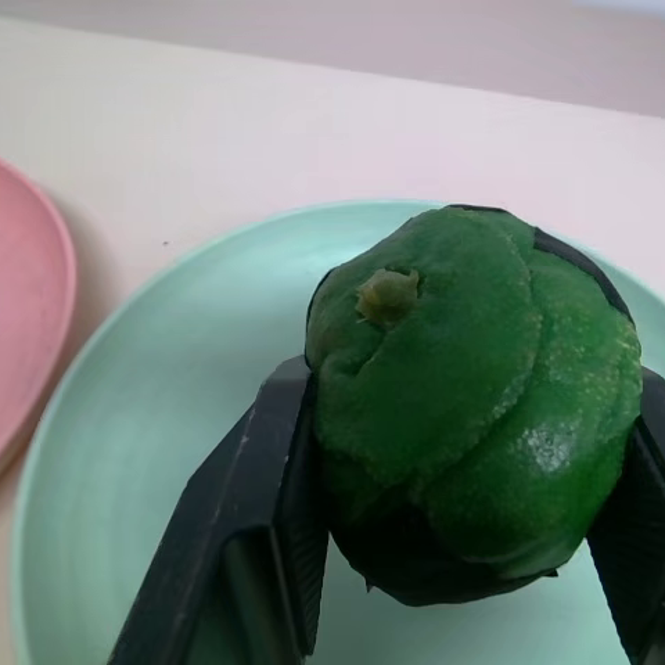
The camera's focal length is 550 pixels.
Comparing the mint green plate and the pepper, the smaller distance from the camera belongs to the pepper.
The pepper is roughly 4.1 centimetres across.
